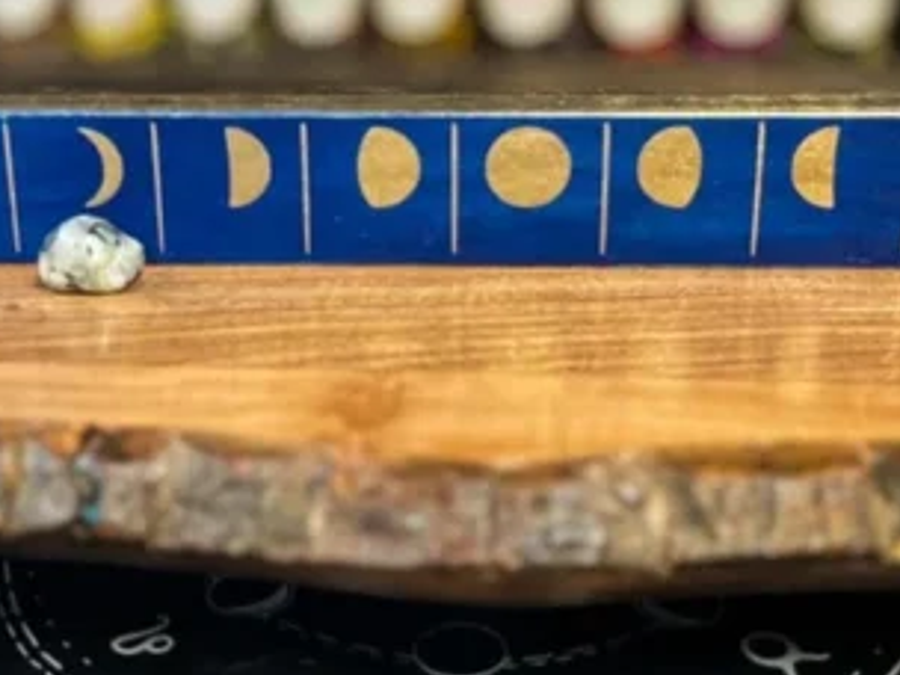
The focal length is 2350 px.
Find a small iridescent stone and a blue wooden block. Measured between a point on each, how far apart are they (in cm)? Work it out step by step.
Small iridescent stone: pixel (90, 259), depth ≈ 67.2 cm
Blue wooden block: pixel (484, 185), depth ≈ 68.0 cm
Difference in the image plane ≈ 11.5 cm
Depth difference = 68.0 − 67.2 = 0.8 cm
Total distance = √(difference in the image plane² + depth difference²) = √(11.5² + 0.8²) = 11.5 cm
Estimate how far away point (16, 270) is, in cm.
68.8
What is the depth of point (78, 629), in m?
0.64
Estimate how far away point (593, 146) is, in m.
0.68
